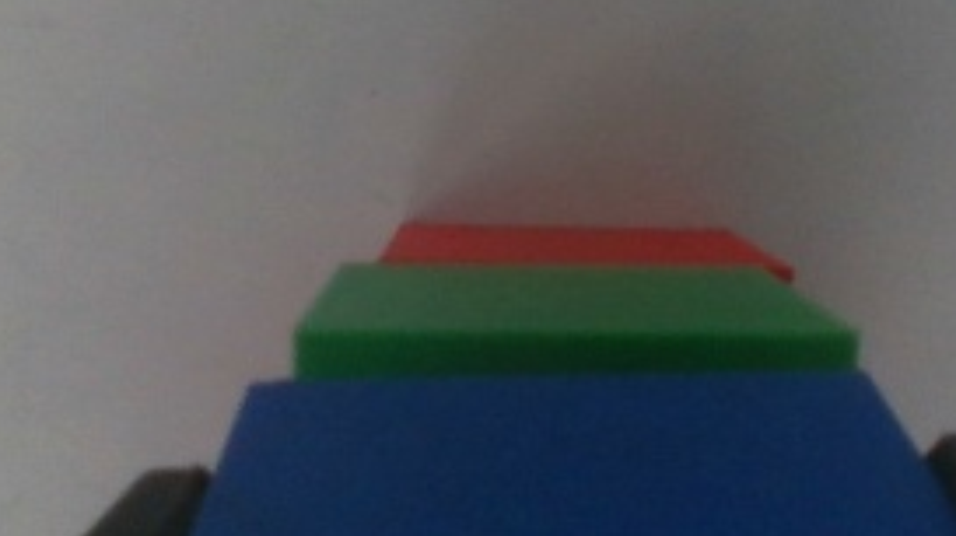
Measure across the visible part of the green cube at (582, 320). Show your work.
True size ≈ 7.1 cm
Opposite edges: (302, 320), (838, 320)
Size in pixels = 838 - 302 = 536 px
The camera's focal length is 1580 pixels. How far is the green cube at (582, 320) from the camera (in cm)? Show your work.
Depth = focal length · true size / size in pixels = 1580 · 7.1 / 536 = 20.9 cm
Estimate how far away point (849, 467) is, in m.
0.131
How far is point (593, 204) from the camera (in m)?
0.235
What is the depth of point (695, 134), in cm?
23.5
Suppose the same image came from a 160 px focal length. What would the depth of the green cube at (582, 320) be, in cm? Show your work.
Depth = focal length · true size / size in pixels = 160 · 7.1 / 536 = 2.1 cm
